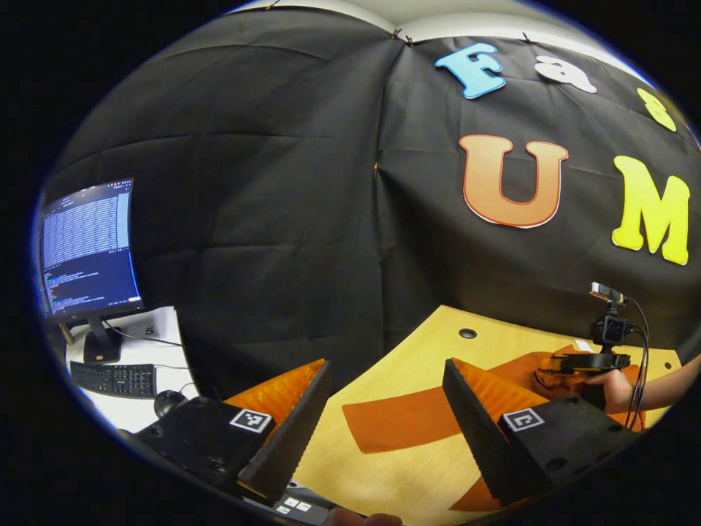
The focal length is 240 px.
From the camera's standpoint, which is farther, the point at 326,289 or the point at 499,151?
the point at 326,289

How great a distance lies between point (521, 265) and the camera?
48.1cm

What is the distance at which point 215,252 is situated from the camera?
1.849 ft

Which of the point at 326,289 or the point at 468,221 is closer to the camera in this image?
the point at 468,221

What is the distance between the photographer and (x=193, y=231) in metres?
0.52

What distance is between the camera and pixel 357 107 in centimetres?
58.5

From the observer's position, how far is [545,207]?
41.3 cm

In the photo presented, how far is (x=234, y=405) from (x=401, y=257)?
69.7 centimetres

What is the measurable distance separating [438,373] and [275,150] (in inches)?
28.38

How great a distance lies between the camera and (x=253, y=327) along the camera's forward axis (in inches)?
25.33

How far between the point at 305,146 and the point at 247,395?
0.66m

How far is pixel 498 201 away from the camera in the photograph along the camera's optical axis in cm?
49.5

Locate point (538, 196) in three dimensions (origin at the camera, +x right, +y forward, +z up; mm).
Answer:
(458, 421, 199)

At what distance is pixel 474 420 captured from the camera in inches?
2.82

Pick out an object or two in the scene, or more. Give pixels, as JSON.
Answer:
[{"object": "keyboard", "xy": [115, 380]}, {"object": "mouse", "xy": [167, 401]}, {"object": "monitor", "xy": [87, 248]}]

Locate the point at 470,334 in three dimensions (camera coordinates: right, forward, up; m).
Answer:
(0.302, 0.514, -0.212)

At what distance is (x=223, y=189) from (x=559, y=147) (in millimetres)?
896
